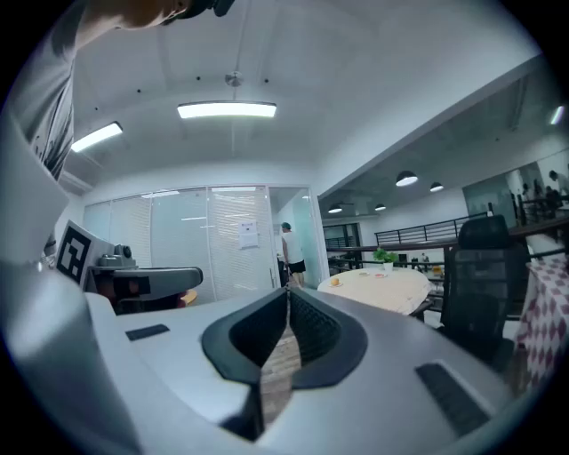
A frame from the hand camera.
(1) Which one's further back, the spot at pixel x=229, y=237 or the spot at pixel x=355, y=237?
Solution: the spot at pixel x=355, y=237
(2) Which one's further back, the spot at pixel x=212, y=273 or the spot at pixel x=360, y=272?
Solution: the spot at pixel x=212, y=273
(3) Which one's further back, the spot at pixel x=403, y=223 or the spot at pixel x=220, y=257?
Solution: the spot at pixel x=403, y=223
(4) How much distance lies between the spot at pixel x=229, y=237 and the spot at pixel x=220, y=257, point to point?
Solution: around 0.37m
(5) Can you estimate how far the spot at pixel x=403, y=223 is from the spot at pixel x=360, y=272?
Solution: around 6.40m
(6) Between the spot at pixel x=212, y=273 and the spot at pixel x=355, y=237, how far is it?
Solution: around 7.22m
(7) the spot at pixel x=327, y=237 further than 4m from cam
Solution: yes
